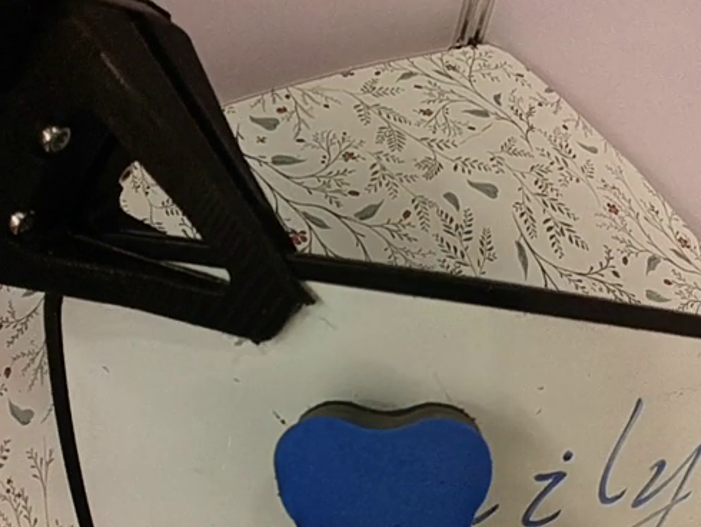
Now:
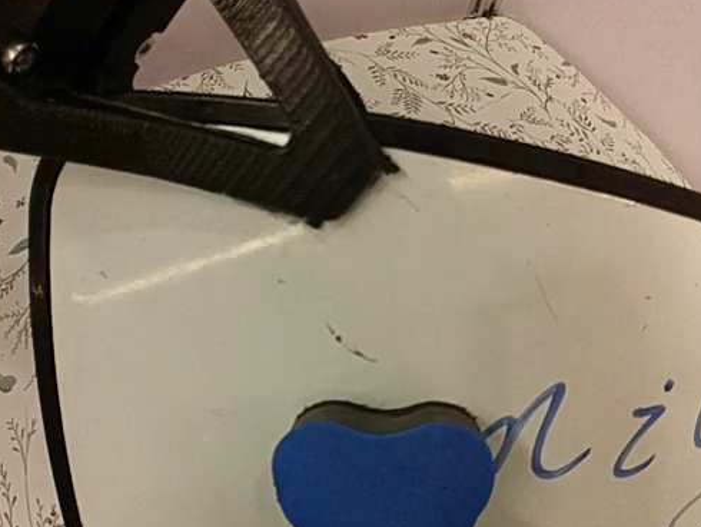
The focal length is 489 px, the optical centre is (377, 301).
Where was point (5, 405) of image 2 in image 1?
[24, 437]
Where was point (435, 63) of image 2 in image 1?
[419, 98]
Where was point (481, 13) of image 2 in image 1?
[466, 41]
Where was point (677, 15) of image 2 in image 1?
[654, 40]
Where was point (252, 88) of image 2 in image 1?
[244, 131]
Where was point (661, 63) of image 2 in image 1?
[640, 88]
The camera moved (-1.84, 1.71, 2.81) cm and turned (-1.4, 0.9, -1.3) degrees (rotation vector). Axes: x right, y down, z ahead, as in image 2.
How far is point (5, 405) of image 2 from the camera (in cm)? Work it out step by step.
Same point in image 1: (24, 437)
Lens distortion: too large to triangulate
Depth ≈ 24.8 cm
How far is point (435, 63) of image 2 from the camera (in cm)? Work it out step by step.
Same point in image 1: (419, 98)
Lens distortion: too large to triangulate
Depth ≈ 47.4 cm
